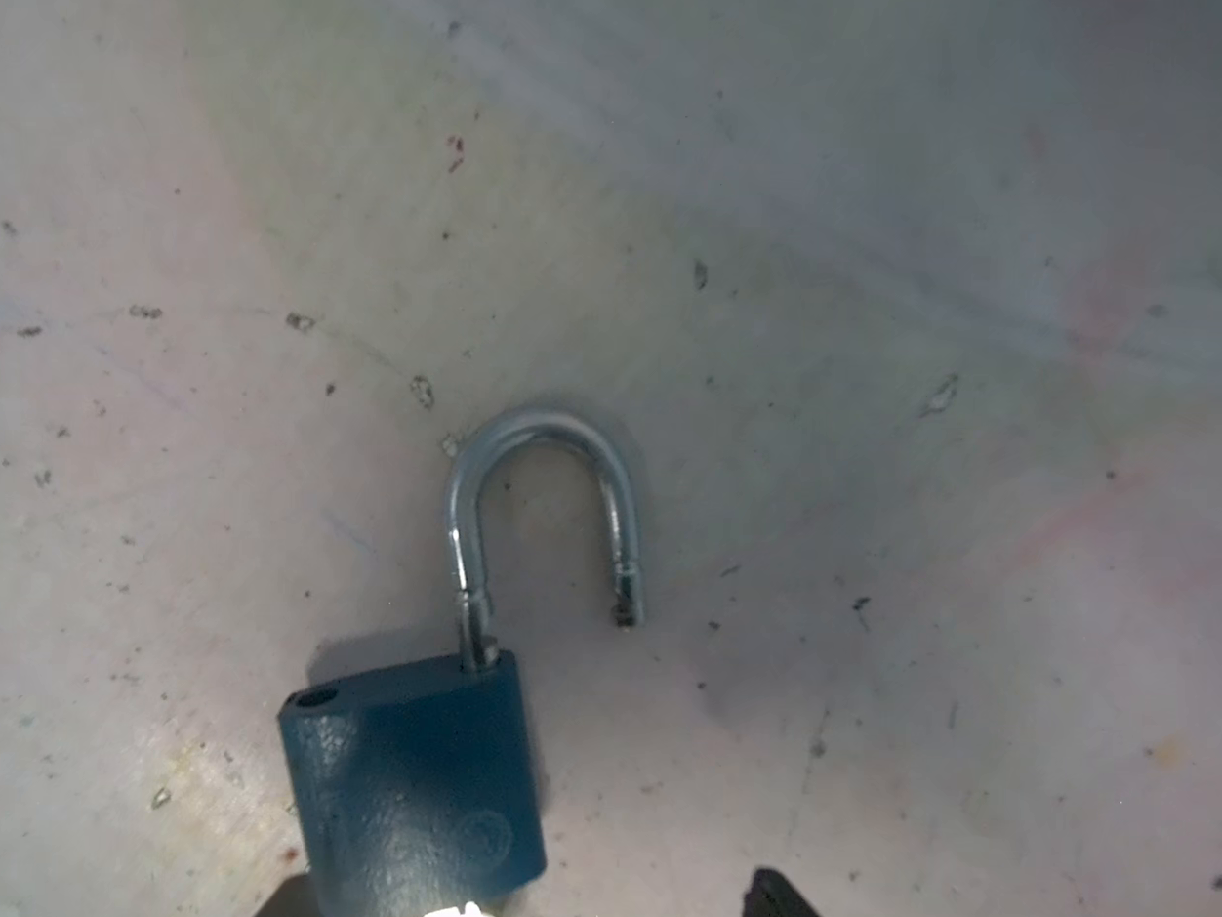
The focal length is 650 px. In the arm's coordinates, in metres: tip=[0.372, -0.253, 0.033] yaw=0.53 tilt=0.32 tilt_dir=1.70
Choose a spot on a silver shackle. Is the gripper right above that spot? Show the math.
Silver shackle: pixel (522, 426)
Spot straight below the gripper: (511, 850)
Offset right in the picture ~ 0.004 m
Offset up in the picture ~ 0.062 m
Picture right, in the arm's axes = (cos(yaw), sin(yaw)) = (cos(0.53), sin(0.53)) = (0.863, 0.506)
Picture up, in the arm's axes = (-sin(yaw), cos(yaw)) = (-0.506, 0.863)
Move = offset right * picture right + offset up * picture up = 0.004 * (0.863, 0.506) + 0.062 * (-0.506, 0.863) = (-0.028, 0.056) m
Target = tip + move = (0.372, -0.253) + (-0.028, 0.056) = (0.344, -0.197) m
Length of the move = sqrt((-0.028)**2 + 0.056**2) = 0.063 m
Lined up (within 0.02 m)? 0.063 >= 0.02, so no
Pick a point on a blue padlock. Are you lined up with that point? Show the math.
Blue padlock: pixel (405, 743)
Spot straight below the gripper: (511, 850)
Offset right in the picture ~ -0.016 m
Offset up in the picture ~ 0.018 m
Picture right, in the arm's axes = (cos(yaw), sin(yaw)) = (cos(0.53), sin(0.53)) = (0.863, 0.506)
Picture up, in the arm's axes = (-sin(yaw), cos(yaw)) = (-0.506, 0.863)
Move = offset right * picture right + offset up * picture up = -0.016 * (0.863, 0.506) + 0.018 * (-0.506, 0.863) = (-0.023, 0.007) m
Target = tip + move = (0.372, -0.253) + (-0.023, 0.007) = (0.349, -0.246) m
Length of the move = sqrt((-0.023)**2 + 0.007**2) = 0.024 m
Lined up (within 0.02 m)? 0.024 >= 0.02, so no
